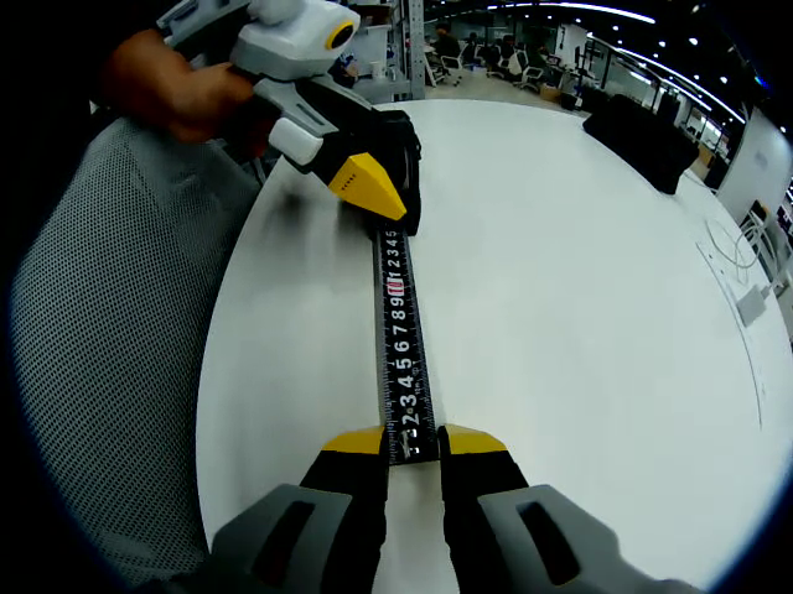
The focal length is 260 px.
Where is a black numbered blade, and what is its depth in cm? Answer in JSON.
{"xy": [405, 399], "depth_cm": 11.8}
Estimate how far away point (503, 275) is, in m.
0.18
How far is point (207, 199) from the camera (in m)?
0.20
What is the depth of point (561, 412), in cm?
12.4
